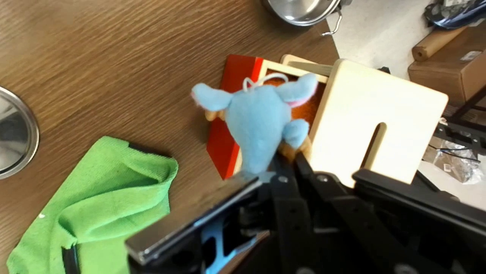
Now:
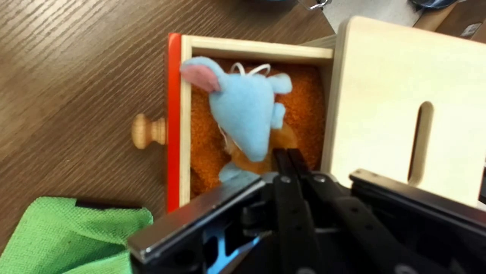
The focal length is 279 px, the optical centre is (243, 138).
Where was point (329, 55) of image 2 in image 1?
[324, 81]
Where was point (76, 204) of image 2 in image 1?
[128, 146]
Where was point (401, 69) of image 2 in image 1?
[369, 98]
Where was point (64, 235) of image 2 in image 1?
[115, 166]
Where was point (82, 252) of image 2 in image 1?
[125, 180]
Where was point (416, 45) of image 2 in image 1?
[382, 84]
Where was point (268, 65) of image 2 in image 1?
[283, 78]
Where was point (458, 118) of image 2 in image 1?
[402, 137]
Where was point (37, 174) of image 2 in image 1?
[105, 119]
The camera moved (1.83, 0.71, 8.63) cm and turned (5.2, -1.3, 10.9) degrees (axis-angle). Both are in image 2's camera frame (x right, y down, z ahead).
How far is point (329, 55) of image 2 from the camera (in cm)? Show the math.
Match in image 1: (324, 81)
Lens distortion: small
With the camera's turn undone = (324, 81) rotated by (-5.2, 1.3, -10.9) degrees = (320, 92)
Parallax in y = 92 − 55 = 37 px
Pixels from centre = 92 − 138 = -46 px
Depth = (focal length × move down − pixels from centre × move ahead) ÷ parallax = (279 × 0.71 − (-46) × 8.63) ÷ 37 = (198.09 − (-396.98)) ÷ 37 = 595.07 ÷ 37 = 16.1 cm
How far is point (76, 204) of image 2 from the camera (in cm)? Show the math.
Match in image 1: (128, 146)
Lens distortion: small
With the camera's turn undone = (128, 146) rotated by (-5.2, 1.3, -10.9) degrees = (140, 192)
Parallax in x = 140 − 76 = 64 px
Pixels from centre = 140 − 243 = -103 px
Depth = (focal length × move right − pixels from centre × move ahead) ÷ parallax = (279 × 1.83 − (-103) × 8.63) ÷ 64 = (510.57 − (-888.89)) ÷ 64 = 1399.46 ÷ 64 = 21.9 cm
